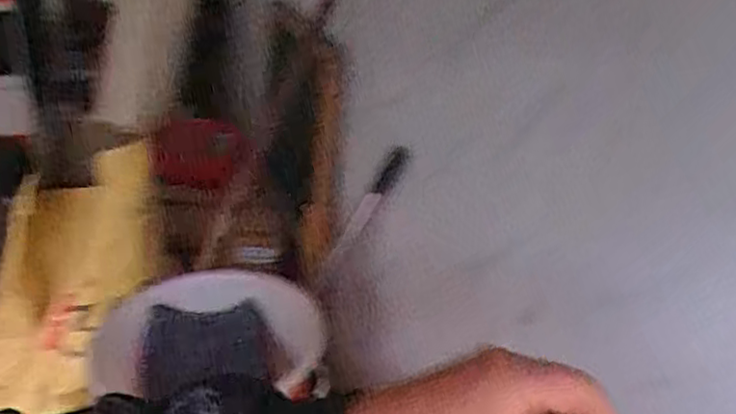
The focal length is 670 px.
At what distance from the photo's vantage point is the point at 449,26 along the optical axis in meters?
0.89

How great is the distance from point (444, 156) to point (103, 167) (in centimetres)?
70.9

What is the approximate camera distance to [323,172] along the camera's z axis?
1264 millimetres

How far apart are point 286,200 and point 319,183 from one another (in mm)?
168

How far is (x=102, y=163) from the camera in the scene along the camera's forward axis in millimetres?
1369

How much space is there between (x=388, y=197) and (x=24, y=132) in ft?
3.33

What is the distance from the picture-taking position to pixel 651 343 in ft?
2.30

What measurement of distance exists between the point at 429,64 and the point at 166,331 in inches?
29.06

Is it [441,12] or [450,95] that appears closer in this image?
[441,12]

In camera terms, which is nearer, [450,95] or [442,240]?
[450,95]

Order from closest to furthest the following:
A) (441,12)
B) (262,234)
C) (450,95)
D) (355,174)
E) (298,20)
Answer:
(298,20), (441,12), (450,95), (355,174), (262,234)

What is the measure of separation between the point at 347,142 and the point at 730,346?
2.329 ft

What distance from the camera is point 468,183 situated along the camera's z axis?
1182 millimetres

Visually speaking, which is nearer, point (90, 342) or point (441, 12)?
point (441, 12)

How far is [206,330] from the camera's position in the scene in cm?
132.4

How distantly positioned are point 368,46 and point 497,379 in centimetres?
65.2

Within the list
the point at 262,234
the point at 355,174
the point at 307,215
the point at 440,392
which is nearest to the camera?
the point at 440,392

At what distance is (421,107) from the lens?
108.3cm

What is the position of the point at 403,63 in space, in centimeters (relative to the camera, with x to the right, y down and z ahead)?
(5.2, -21.3, 98.5)

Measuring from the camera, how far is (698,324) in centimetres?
65.2

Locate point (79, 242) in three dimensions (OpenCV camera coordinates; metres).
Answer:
(-0.639, 0.078, 1.474)

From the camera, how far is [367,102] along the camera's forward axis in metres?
1.06

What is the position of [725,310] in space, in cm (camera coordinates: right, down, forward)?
(33.6, 9.7, 62.6)
